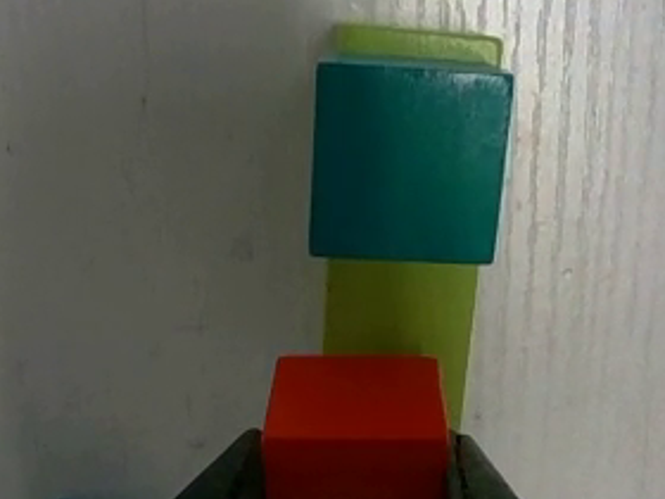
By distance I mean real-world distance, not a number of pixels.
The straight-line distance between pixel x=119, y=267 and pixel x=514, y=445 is 8.5 centimetres.
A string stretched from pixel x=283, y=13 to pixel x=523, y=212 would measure 5.6 centimetres.
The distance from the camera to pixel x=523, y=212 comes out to 17.4 centimetres.
